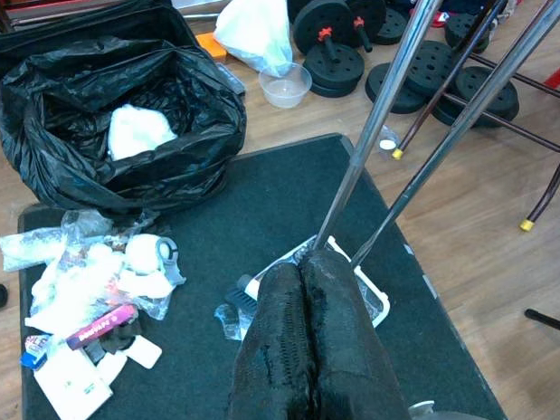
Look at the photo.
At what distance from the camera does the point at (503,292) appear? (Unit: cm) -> It's 88.6 cm away.
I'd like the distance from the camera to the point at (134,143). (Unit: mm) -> Estimated at 815 mm.
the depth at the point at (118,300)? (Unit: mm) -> The camera is 721 mm from the point at (118,300).
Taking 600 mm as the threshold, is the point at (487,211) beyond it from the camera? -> yes
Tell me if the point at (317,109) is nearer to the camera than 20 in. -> no
